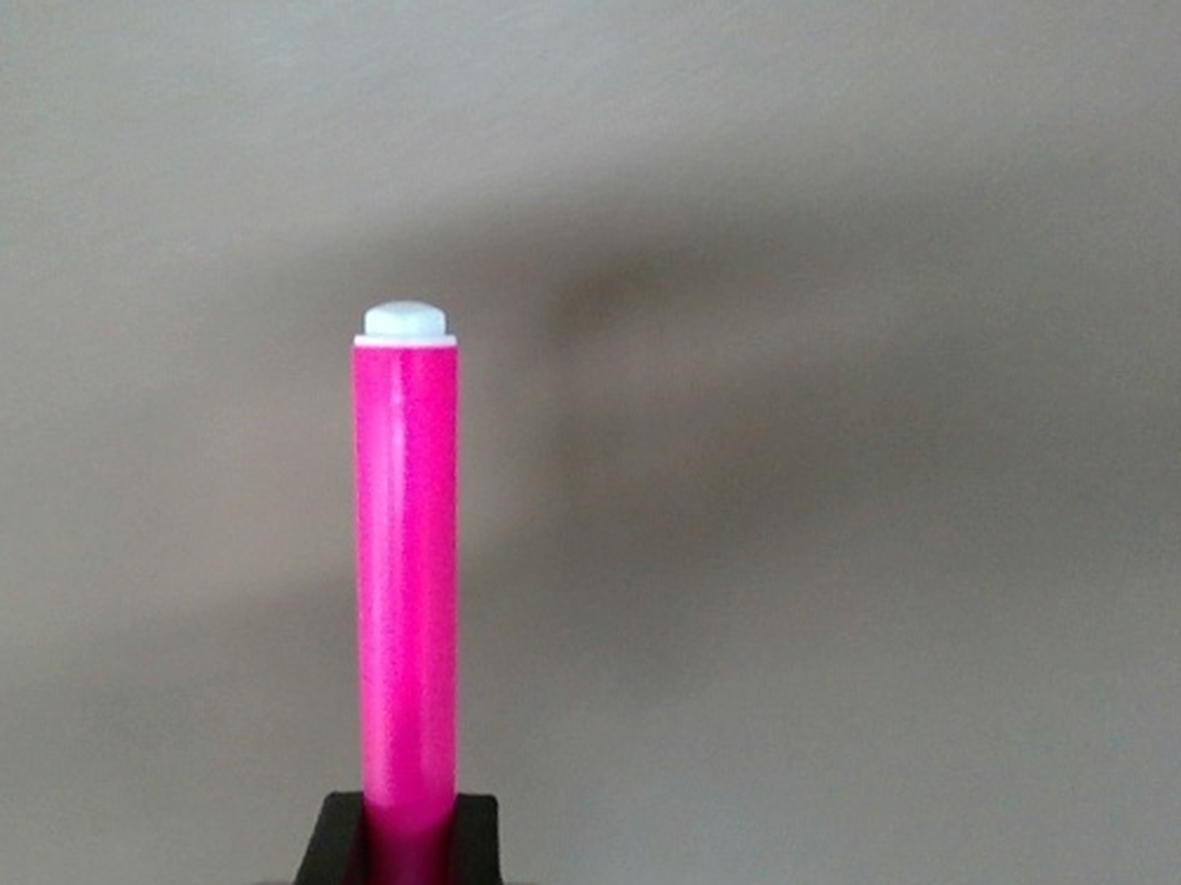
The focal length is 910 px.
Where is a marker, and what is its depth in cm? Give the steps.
Position in the image: (402, 353)
Edges: (358, 612), (454, 612)
Size in pixels = 454 - 358 = 96 px
True size: about 1.4 cm
Depth = focal length * true size / size in pixels = 910 * 1.4 / 96 = 13.3 cm
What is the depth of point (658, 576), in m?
0.242
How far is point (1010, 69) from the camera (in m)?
0.188
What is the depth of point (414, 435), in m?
0.129
